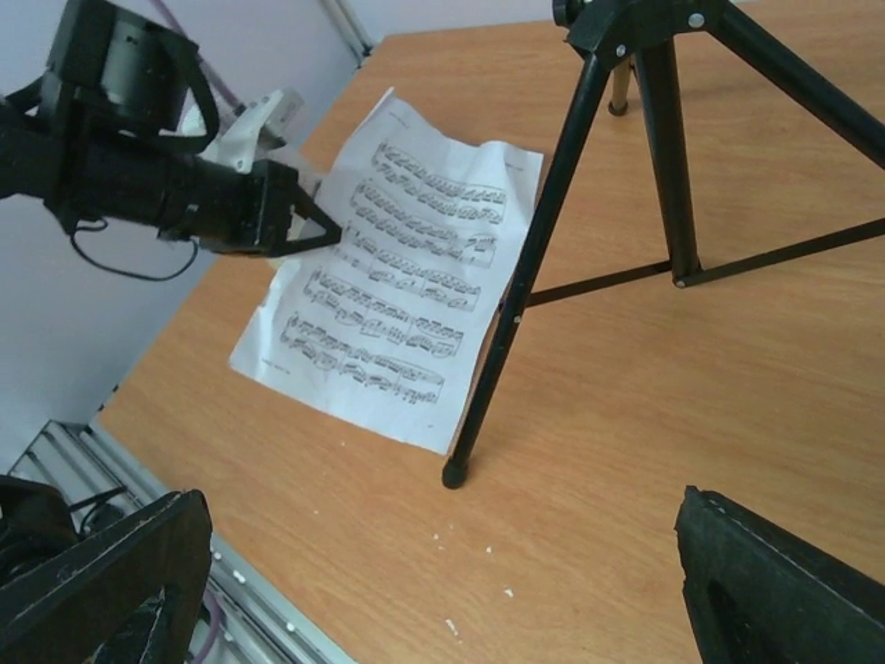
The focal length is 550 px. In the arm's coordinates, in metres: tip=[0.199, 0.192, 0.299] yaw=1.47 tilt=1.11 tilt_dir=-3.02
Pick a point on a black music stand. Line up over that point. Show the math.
Black music stand: at (610, 31)
Where the gripper would land: (651, 651)
Gap right in the image ~ 0.058 m (measured in the arm's xy plane; from this camera angle, the point appears left of the landing spot)
Gap up in the image ~ 0.206 m
Image right, in the arm's axes = (cos(yaw), sin(yaw)) = (cos(1.47), sin(1.47)) = (0.101, 0.995)
Image up, in the arm's axes = (-sin(yaw), cos(yaw)) = (-0.995, 0.101)
Move = gap right * image right + gap up * image up = 0.058 * (0.101, 0.995) + 0.206 * (-0.995, 0.101) = (-0.199, 0.079) m
Goal = tip + move = (0.199, 0.192) + (-0.199, 0.079) = (0.000, 0.271) m
Distance to move = sqrt((-0.199)**2 + 0.079**2) = 0.214 m
Lined up to begin with (within 0.02 m)? 0.214 >= 0.02, so no
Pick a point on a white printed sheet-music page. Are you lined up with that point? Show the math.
White printed sheet-music page: at (367, 331)
Where the gripper would land: (651, 651)
Gap right in the image ~ -0.190 m
Gap up in the image ~ 0.254 m
Image right, in the arm's axes = (cos(yaw), sin(yaw)) = (cos(1.47), sin(1.47)) = (0.101, 0.995)
Image up, in the arm's axes = (-sin(yaw), cos(yaw)) = (-0.995, 0.101)
Move = gap right * image right + gap up * image up = -0.190 * (0.101, 0.995) + 0.254 * (-0.995, 0.101) = (-0.272, -0.163) m
Goal = tip + move = (0.199, 0.192) + (-0.272, -0.163) = (-0.073, 0.029) m
Distance to move = sqrt((-0.272)**2 + (-0.163)**2) = 0.317 m
Lined up (within 0.02 m)? 0.317 >= 0.02, so no
